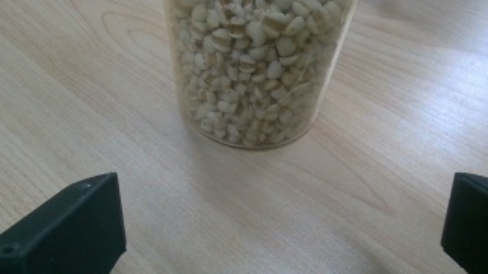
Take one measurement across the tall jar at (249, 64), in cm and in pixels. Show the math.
Real size ~ 6.2 cm
Endpoints: (174, 64), (334, 64)
Size in pixels = 334 - 174 = 160 px
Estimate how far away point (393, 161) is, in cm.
15.1
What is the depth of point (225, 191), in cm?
13.5
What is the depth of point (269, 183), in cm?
13.9
